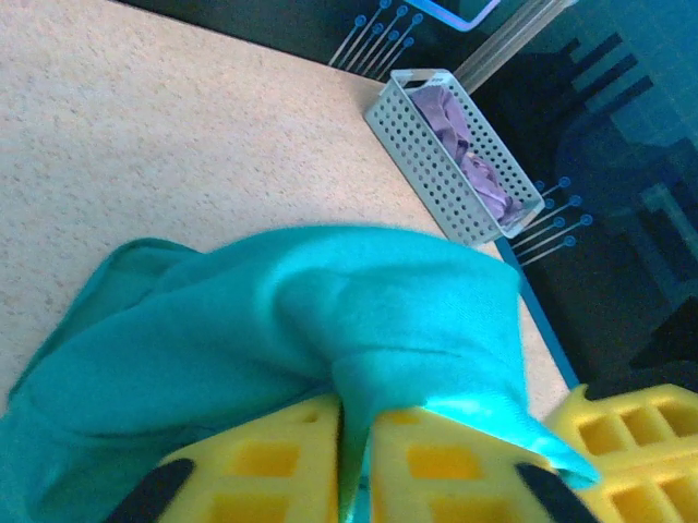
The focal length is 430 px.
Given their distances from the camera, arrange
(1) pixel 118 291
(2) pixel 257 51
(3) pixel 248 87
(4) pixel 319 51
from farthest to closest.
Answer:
(4) pixel 319 51 > (2) pixel 257 51 > (3) pixel 248 87 > (1) pixel 118 291

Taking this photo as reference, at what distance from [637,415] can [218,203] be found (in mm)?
386

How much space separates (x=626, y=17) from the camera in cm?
62.5

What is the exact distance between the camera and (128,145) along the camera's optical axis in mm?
395

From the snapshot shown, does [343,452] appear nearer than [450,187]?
Yes

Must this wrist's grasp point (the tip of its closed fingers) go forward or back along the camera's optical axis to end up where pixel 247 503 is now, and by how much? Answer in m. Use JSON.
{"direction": "back", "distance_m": 0.035}

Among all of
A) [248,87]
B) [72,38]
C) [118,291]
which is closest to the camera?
[118,291]

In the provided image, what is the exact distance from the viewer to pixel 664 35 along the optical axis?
593mm

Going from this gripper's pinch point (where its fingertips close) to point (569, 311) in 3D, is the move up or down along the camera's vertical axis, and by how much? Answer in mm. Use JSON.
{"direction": "down", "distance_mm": 50}

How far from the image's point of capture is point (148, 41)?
470 millimetres

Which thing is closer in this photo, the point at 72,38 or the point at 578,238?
the point at 72,38

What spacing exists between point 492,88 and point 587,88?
17.0cm

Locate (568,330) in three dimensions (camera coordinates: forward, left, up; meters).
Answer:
(0.715, -0.373, -0.118)

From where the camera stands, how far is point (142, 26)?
47.5 centimetres

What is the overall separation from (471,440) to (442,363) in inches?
0.81

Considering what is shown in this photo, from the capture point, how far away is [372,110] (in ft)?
2.122

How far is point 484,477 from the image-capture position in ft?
0.200

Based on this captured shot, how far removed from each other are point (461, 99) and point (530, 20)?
16.5cm

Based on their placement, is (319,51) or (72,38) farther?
(319,51)

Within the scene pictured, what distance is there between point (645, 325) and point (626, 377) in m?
0.620

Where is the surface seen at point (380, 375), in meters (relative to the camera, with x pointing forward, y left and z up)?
(0.082, -0.006, -0.022)

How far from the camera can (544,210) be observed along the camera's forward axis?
0.732 m

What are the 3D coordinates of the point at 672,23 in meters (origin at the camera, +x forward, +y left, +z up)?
(0.586, -0.450, 0.331)

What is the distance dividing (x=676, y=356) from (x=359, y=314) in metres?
0.135

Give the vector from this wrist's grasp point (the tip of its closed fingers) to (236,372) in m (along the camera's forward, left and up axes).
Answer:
(0.016, 0.030, 0.006)

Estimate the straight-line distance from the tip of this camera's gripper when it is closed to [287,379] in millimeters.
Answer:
20

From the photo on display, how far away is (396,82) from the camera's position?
603mm
